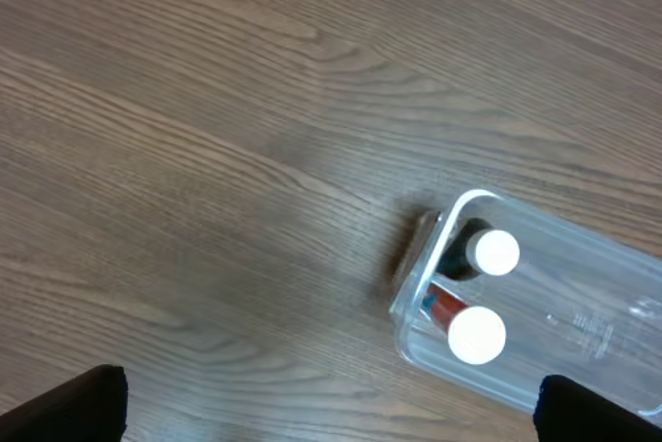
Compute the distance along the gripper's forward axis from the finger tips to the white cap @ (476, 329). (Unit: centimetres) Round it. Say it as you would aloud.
thirteen centimetres
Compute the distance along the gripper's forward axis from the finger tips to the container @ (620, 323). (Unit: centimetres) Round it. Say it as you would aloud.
twenty-six centimetres
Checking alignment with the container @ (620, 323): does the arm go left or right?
right
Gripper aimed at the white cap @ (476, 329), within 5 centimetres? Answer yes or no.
no
